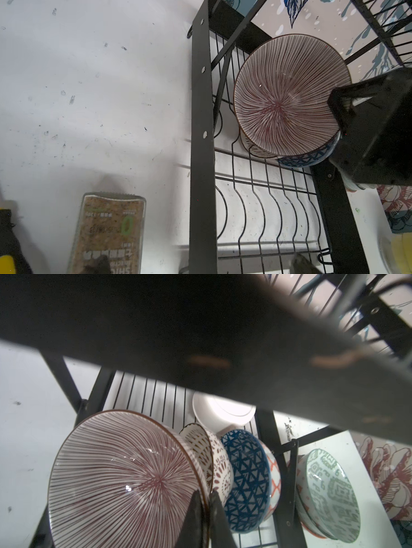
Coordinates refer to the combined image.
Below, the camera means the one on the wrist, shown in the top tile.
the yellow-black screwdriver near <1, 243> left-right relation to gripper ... left
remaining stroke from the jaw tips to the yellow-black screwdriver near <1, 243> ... 3.5 centimetres
